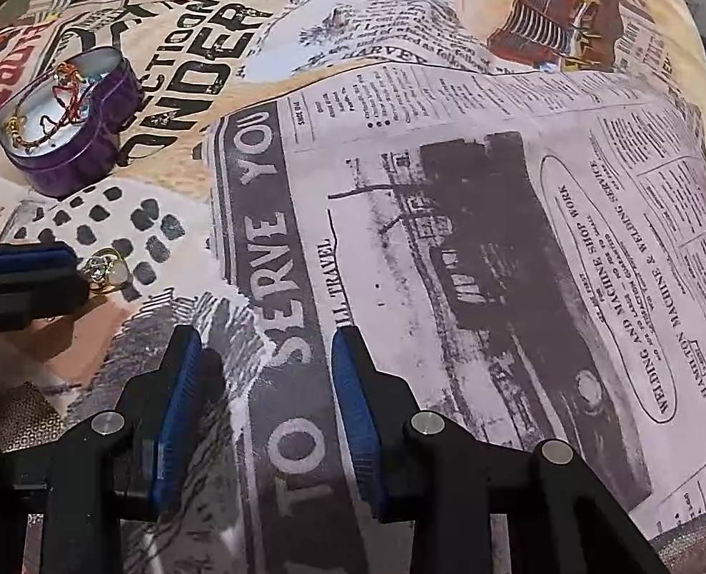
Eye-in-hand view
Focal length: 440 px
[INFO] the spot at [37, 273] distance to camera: 11.9 centimeters.
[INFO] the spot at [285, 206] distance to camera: 16.9 centimeters.
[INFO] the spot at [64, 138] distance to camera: 20.4 centimeters.
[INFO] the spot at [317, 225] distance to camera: 16.4 centimeters.
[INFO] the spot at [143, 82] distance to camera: 24.9 centimeters.
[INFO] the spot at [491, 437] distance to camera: 12.6 centimeters.
